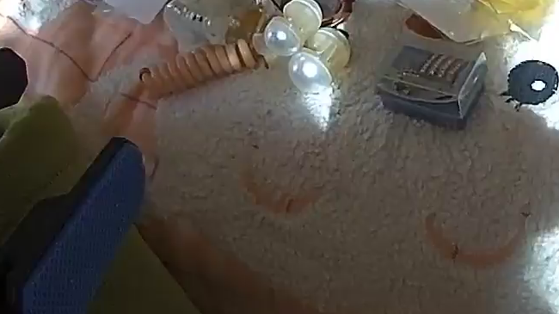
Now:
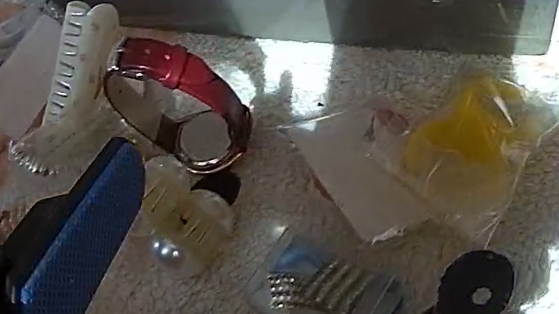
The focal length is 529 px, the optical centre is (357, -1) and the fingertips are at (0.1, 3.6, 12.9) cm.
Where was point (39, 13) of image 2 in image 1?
out of view
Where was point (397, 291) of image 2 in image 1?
[483, 72]
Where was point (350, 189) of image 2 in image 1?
[439, 16]
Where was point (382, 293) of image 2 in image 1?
[474, 68]
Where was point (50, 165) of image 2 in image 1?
[204, 14]
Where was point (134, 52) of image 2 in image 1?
out of view
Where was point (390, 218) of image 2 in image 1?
[470, 30]
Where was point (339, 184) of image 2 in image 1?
[430, 14]
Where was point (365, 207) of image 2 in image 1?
[452, 25]
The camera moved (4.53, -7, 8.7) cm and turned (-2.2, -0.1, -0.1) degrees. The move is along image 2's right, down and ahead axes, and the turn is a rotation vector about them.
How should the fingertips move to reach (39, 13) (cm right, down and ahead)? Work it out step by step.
Match in image 1: out of view, so can't triangulate
Depth ~ 27.6 cm
Right of the camera ~ -19.1 cm
Down from the camera ~ 0.8 cm
From the fingertips = (right, down, depth) - fingertips = (-19.1, 0.8, 27.6) - (0.1, 3.6, 12.9) = (-19.2, -2.8, 14.7) cm
If I closed now, would that point be between the fingertips? no
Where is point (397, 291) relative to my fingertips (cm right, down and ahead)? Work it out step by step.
Match in image 1: (483, 72)
Lens distortion: too large to triangulate
Depth ~ 14.9 cm
Right of the camera ~ 1.3 cm
Down from the camera ~ 9.2 cm
From the fingertips = (right, down, depth) - fingertips = (1.3, 9.2, 14.9) - (0.1, 3.6, 12.9) = (1.2, 5.6, 2.0) cm
If I closed now, would that point be between the fingertips? no
